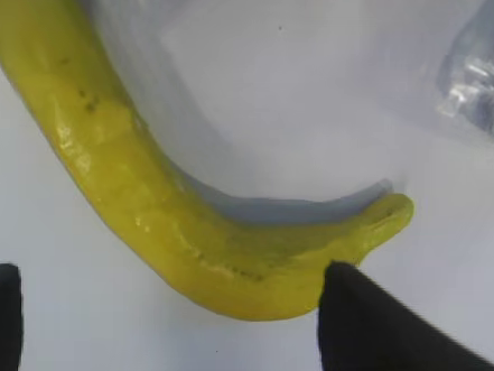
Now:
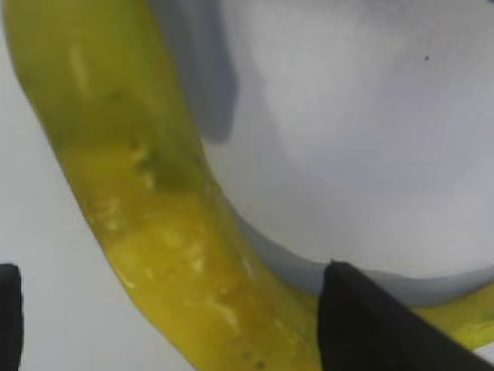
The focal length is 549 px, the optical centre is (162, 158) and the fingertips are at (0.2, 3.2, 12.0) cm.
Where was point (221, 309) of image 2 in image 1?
[163, 215]
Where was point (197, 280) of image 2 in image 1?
[142, 193]
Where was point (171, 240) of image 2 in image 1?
[119, 163]
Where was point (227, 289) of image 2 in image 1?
[166, 198]
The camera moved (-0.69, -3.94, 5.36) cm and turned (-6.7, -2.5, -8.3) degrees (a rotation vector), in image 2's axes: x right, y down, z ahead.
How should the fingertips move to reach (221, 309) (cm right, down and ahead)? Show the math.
In image 1: (163, 215)
Lens distortion: small
With the camera's turn undone = (163, 215) rotated by (6.7, 2.5, 8.3) degrees = (183, 152)
Disparity in y = 152 - 309 = -157 px
Pixels from centre = 152 - 158 = -6 px
Depth = (focal length * move down - pixels from centre * move ahead) / disparity = (549 * (-3.94) - (-6) * 5.36) / (-157) = (-2163.06 - (-32.16)) / (-157) = -2130.9 / (-157) = 13.6 cm
Right of the camera = (x - centre x) * depth / focal length = (221 - 162) * 13.6 / 549 = 1.5 cm
Down from the camera = (y - centre y) * depth / focal length = (309 - 158) * 13.6 / 549 = 3.7 cm
From the fingertips = (right, down, depth) - fingertips = (1.5, 3.7, 13.6) - (0.2, 3.2, 12.0) = (1.3, 0.5, 1.6) cm
Between the fingers? maybe
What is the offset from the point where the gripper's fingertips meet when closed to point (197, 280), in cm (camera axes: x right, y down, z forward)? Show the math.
In image 1: (142, 193)
Lens distortion: small
With the camera's turn undone = (142, 193) rotated by (6.7, 2.5, 8.3) degrees = (166, 127)
Disparity in y = 127 - 280 = -153 px
Pixels from centre = 127 - 158 = -31 px
Depth = (focal length * move down - pixels from centre * move ahead) / disparity = (549 * (-3.94) - (-31) * 5.36) / (-153) = (-2163.06 - (-166.16)) / (-153) = -1996.9 / (-153) = 13.1 cm
Right of the camera = (x - centre x) * depth / focal length = (197 - 162) * 13.1 / 549 = 0.8 cm
Down from the camera = (y - centre y) * depth / focal length = (280 - 158) * 13.1 / 549 = 2.9 cm
From the fingertips = (right, down, depth) - fingertips = (0.8, 2.9, 13.1) - (0.2, 3.2, 12.0) = (0.6, -0.3, 1.1) cm
Between the fingers? maybe
